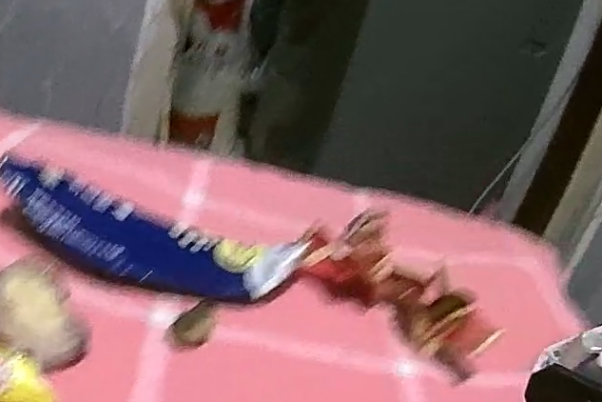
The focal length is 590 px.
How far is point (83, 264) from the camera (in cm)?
24.2
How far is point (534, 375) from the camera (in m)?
0.165
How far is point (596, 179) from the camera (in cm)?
83.0
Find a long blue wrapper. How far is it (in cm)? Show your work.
Pixel: (94, 226)
Opposite edges: (16, 202), (285, 282)
Span in pixels = √((285 - 16)² + (282 - 202)²) = 281 px
Real span ≈ 12.2 cm
Depth = focal length · real span / span in pixels = 590 · 12.2 / 281 = 25.6 cm
